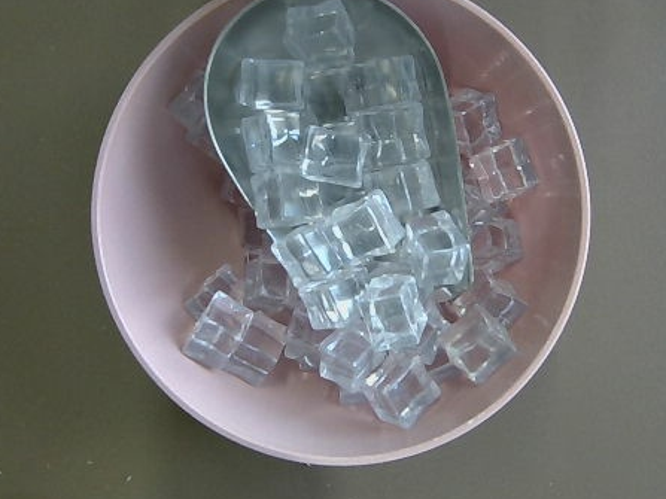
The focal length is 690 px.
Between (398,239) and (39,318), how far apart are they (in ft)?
0.734

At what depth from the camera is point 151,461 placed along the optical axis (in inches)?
15.25

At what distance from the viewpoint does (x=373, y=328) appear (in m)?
0.283

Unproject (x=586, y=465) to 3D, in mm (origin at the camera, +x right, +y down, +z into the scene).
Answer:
(134, 114, 362)

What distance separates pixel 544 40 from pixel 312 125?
0.153 metres

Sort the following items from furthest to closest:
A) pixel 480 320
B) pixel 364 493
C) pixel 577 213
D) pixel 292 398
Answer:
pixel 364 493
pixel 292 398
pixel 480 320
pixel 577 213

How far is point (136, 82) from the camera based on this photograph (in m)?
0.280

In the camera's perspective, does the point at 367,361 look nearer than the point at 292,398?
Yes

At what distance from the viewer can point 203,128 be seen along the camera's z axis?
317 millimetres

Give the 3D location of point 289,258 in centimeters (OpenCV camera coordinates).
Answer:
(-1.8, 0.4, 28.8)

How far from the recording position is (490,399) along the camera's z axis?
274 millimetres

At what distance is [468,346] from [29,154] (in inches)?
10.33

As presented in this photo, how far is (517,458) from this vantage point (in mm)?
366

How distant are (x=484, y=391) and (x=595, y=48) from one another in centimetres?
19.5

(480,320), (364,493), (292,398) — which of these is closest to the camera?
(480,320)

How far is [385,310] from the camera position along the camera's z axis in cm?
28.0

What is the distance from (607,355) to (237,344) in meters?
0.193

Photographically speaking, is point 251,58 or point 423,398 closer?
point 251,58

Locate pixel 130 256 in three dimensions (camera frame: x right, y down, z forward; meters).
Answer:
(-0.086, 0.003, 0.301)

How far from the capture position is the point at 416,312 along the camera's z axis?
282mm

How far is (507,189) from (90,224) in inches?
8.92

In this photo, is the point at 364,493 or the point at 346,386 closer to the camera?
the point at 346,386

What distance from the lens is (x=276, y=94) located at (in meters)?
0.285
